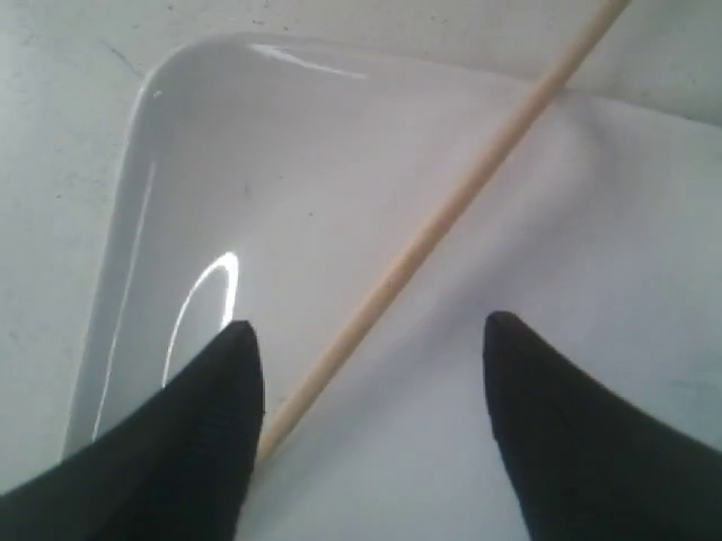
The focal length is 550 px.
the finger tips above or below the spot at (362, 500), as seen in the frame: Above.
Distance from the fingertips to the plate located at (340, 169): 10.1 cm.
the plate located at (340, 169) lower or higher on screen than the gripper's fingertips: Higher.
